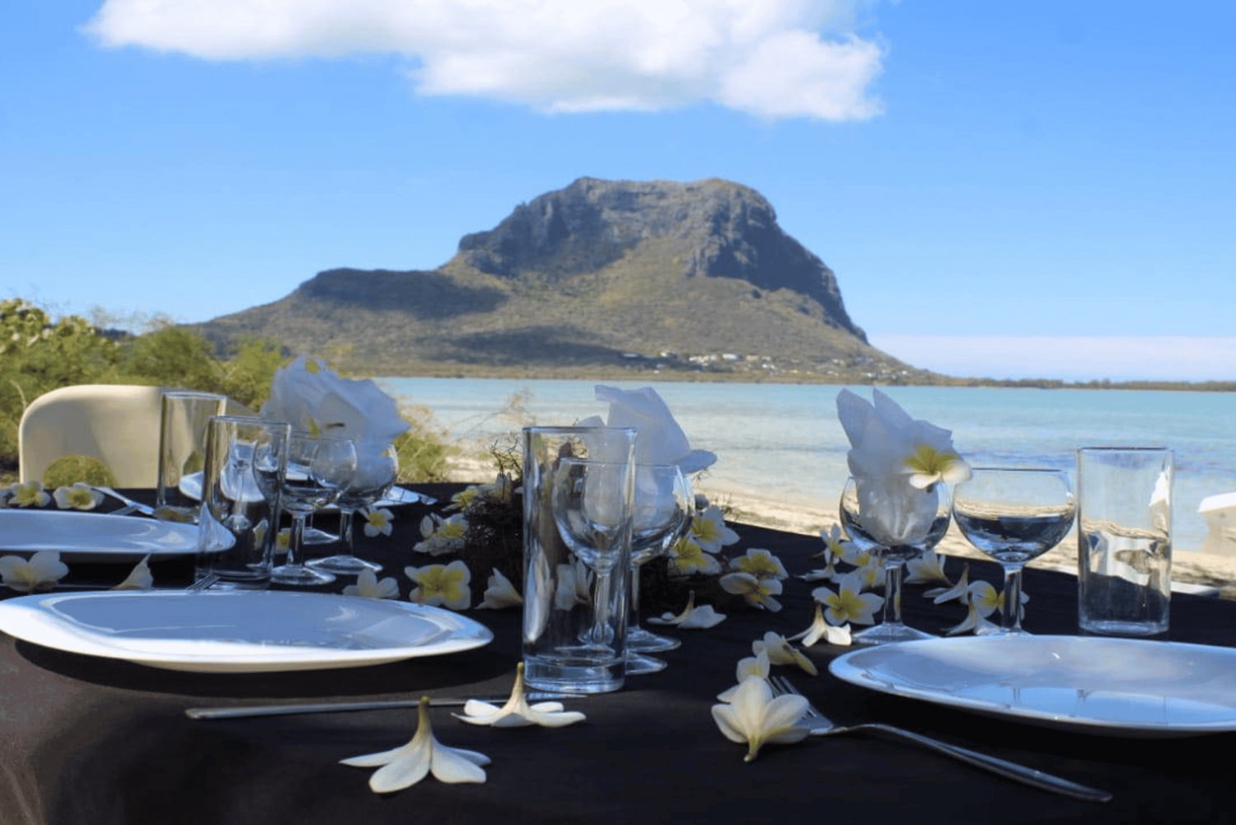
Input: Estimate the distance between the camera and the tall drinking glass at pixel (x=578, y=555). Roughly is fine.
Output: 100 centimetres
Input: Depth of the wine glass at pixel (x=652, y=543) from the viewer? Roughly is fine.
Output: 114 centimetres
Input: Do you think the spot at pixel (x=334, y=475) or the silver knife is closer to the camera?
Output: the silver knife
